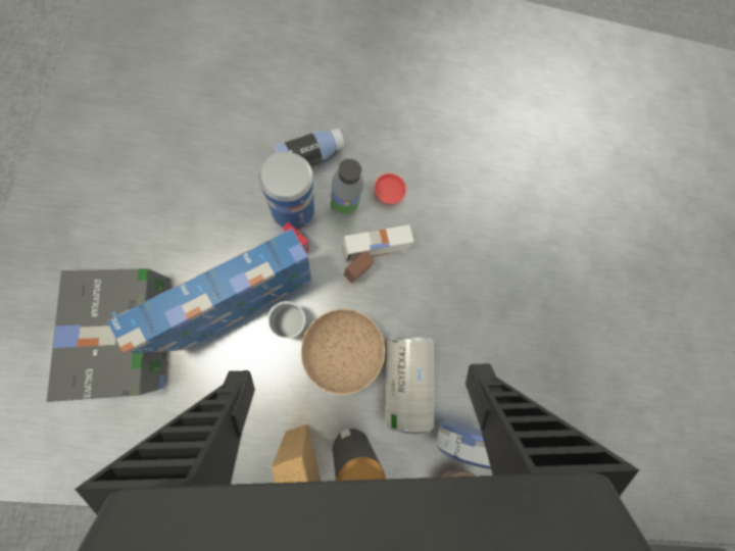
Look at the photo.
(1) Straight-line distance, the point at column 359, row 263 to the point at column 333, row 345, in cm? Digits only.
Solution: 12.8
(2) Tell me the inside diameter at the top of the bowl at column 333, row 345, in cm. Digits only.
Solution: 10.9
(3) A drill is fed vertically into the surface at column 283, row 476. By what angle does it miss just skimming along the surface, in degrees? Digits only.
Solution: 90
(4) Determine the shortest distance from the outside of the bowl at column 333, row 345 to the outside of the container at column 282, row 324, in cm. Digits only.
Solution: 0.5
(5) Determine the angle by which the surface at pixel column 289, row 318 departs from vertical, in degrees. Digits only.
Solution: 90
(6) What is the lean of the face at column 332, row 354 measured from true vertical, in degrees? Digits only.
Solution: 89
